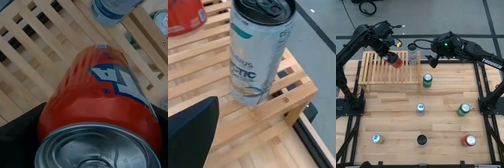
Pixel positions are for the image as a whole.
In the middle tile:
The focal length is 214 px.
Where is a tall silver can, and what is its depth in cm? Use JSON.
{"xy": [258, 46], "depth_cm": 18.6}
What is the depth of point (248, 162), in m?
0.41
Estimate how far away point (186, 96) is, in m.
0.28
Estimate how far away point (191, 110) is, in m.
0.09
